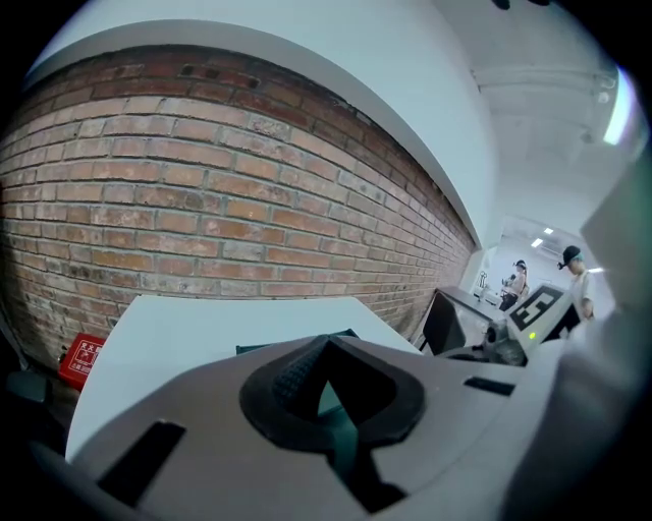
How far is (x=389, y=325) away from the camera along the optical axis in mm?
1036

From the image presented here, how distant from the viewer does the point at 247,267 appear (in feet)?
1.39

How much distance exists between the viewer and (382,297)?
83.8 cm

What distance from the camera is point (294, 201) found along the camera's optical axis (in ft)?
1.41

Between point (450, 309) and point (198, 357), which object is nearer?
point (198, 357)

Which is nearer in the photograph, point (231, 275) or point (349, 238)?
point (231, 275)

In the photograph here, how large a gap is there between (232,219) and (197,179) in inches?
5.38

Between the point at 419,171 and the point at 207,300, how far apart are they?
3.397 ft

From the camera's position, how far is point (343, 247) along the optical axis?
575mm

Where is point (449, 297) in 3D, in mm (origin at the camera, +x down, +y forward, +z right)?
(353, 1203, 1167)

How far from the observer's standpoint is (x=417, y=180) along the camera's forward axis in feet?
2.16

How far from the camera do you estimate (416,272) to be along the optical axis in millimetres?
956

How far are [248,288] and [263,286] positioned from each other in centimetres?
4.8

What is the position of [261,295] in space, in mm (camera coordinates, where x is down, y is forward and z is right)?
(116, 475, -211)

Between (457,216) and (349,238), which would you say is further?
(457,216)

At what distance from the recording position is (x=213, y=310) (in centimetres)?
36.0

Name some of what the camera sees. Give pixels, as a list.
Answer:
- box (342, 432)

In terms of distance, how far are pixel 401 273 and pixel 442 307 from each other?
0.44 metres
